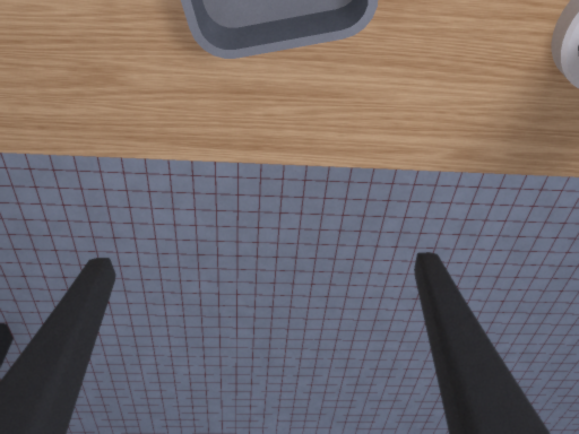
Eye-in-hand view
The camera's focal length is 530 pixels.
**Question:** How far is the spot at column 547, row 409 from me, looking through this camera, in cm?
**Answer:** 210.2 cm

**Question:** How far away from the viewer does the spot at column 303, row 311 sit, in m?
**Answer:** 1.646 m

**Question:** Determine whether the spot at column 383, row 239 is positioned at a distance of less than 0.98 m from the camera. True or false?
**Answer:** false

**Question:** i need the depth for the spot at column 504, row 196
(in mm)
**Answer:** 1355 mm

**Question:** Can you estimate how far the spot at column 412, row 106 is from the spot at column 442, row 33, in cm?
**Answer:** 6.2 cm

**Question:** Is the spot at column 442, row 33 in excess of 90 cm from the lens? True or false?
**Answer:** false

